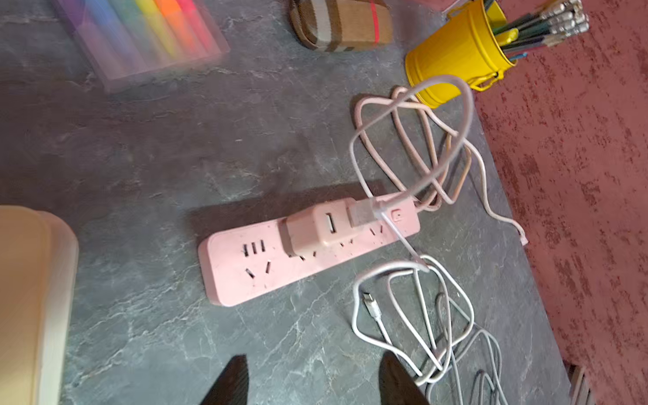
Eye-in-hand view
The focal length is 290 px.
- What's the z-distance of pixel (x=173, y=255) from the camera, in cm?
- 19 cm or so.
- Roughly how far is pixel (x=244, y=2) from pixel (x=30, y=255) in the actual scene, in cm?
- Around 26 cm.
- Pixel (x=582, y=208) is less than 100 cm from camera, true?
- Yep
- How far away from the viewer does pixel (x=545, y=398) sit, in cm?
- Looks like 48 cm.
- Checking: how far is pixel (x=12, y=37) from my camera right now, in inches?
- Looks like 6 in.
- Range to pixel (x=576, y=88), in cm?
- Roughly 55 cm.
